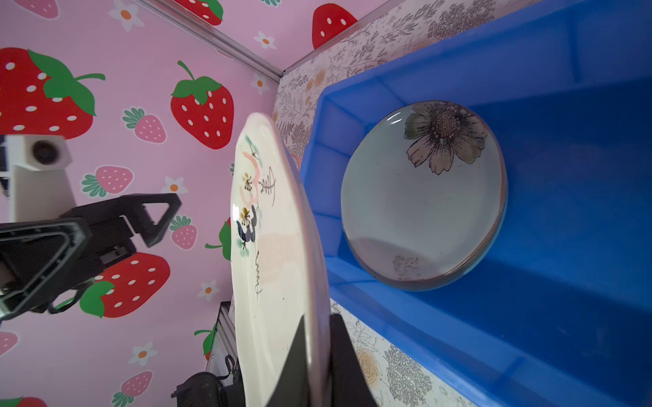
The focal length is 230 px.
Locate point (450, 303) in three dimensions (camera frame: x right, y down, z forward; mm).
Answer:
(132, 102, 237)

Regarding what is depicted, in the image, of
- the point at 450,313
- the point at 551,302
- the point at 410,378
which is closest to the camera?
the point at 551,302

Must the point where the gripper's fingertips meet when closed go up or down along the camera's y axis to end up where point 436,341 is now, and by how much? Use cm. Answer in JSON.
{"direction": "down", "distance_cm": 5.6}

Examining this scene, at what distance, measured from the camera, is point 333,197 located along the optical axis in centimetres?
36.0

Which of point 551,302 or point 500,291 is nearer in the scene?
point 551,302

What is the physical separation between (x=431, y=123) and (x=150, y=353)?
0.866 metres

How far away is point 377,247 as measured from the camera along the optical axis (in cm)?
28.5

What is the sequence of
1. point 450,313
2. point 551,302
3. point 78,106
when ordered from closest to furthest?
point 551,302
point 450,313
point 78,106

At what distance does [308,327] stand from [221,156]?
0.719 meters

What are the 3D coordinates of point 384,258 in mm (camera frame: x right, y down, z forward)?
(74, 67, 273)

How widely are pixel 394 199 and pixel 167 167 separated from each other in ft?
2.017

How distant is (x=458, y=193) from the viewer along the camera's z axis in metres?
0.227

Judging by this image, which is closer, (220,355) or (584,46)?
(584,46)

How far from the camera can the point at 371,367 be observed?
30.1 cm

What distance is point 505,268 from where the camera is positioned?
0.208 m

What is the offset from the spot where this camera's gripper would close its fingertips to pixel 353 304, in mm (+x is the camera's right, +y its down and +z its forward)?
(31, 44, 123)

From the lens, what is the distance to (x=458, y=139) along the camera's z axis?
0.238 meters

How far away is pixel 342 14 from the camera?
49.1 cm

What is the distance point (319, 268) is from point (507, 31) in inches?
8.17

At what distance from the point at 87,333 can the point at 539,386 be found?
0.841 meters

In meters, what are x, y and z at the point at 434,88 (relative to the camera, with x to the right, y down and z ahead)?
(0.118, -0.110, 0.243)

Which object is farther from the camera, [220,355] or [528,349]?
[220,355]

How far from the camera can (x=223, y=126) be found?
697mm

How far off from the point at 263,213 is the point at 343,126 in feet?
0.743

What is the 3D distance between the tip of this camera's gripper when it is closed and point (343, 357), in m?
0.027

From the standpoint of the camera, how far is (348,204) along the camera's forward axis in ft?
1.090

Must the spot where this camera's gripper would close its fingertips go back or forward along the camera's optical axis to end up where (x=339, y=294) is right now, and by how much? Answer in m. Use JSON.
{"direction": "forward", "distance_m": 0.140}
